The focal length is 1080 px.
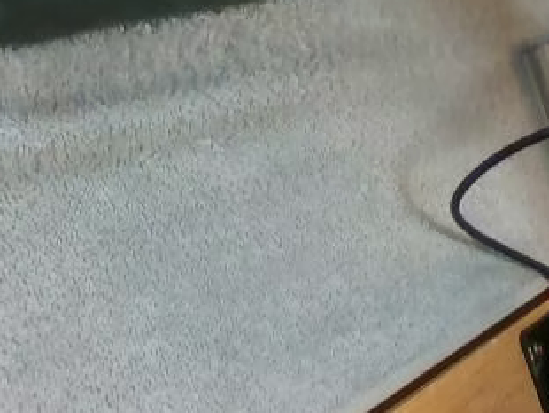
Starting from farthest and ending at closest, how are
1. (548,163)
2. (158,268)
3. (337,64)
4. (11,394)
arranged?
(548,163)
(337,64)
(158,268)
(11,394)

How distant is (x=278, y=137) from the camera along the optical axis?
0.447 meters

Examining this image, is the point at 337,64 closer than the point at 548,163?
Yes

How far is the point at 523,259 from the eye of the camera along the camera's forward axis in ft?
1.829

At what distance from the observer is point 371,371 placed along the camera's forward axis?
1.506 feet

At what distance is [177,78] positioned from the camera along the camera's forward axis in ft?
1.357

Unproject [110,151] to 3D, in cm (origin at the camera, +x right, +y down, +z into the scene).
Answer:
(-5.8, -1.9, 38.4)

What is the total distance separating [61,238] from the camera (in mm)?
362

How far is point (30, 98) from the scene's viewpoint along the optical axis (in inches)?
14.38

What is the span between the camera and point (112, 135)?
15.20 inches

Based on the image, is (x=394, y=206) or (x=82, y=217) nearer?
(x=82, y=217)

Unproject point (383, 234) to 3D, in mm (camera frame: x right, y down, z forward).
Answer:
(49, 13, 484)

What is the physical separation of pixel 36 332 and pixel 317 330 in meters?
0.133

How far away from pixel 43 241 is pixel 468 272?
24.1 centimetres

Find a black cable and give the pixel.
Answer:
(457, 215)

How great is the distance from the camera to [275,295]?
428 millimetres

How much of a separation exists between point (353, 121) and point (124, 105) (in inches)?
5.03

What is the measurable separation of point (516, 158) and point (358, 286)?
0.523 ft
